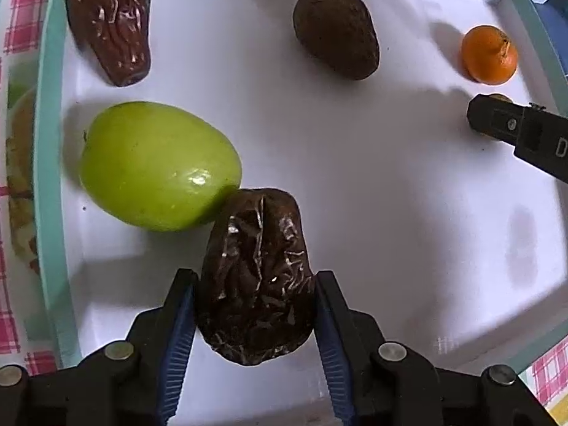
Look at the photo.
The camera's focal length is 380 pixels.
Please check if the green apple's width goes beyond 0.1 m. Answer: no
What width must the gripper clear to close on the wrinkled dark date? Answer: ~0.033 m
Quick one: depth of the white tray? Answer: ~0.155 m
